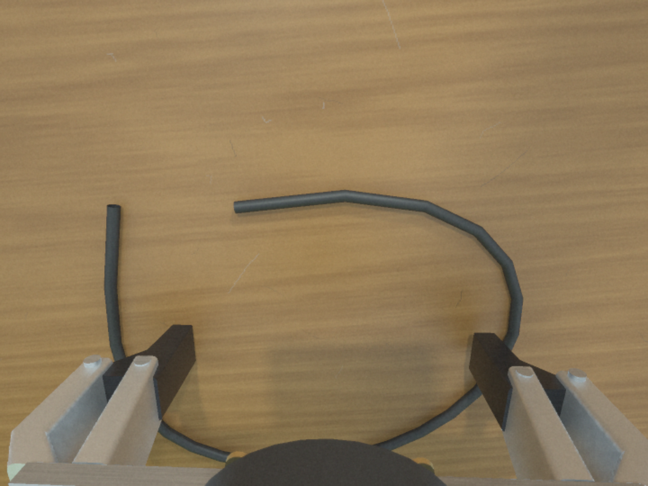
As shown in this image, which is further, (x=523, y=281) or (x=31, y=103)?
(x=523, y=281)

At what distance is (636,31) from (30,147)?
0.607 feet

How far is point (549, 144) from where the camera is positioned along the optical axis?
0.125 m

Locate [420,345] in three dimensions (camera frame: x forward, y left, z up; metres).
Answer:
(0.148, -0.036, -0.038)

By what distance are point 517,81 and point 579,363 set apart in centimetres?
10.9

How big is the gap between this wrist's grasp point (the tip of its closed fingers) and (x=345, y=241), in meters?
0.040

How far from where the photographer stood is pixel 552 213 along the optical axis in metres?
0.133

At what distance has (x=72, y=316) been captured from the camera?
0.141 metres

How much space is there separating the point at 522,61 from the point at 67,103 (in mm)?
136

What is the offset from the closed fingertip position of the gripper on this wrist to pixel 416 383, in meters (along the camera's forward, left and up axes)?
(0.011, -0.033, -0.017)

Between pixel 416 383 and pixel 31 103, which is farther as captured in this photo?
pixel 416 383

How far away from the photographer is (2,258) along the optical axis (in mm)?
133

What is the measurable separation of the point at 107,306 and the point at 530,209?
0.147 meters

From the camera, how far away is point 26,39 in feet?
0.368

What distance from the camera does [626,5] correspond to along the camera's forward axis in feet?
0.371

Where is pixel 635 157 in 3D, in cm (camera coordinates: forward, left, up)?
(12.7, -10.1, 2.8)

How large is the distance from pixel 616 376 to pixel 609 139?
0.094 m

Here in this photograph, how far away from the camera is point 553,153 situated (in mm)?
126

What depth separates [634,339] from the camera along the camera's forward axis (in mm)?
150

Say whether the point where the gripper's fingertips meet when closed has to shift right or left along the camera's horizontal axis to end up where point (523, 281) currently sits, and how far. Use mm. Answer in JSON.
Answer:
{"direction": "right", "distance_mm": 68}

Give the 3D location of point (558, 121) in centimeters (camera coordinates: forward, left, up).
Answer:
(12.3, -7.3, 3.8)

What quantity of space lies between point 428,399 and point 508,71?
0.395ft

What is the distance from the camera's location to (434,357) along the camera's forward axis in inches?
5.91
